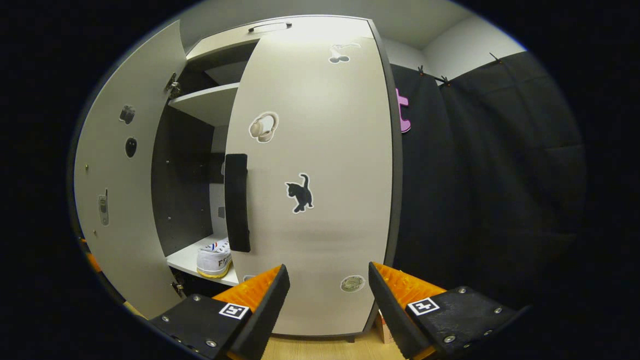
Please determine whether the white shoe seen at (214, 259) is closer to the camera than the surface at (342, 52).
Nope.
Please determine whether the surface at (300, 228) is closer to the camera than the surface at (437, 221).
Yep.
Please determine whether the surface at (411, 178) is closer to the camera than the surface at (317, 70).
Nope.
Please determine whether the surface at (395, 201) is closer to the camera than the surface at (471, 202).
Yep.
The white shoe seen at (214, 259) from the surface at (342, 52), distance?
0.554 meters.
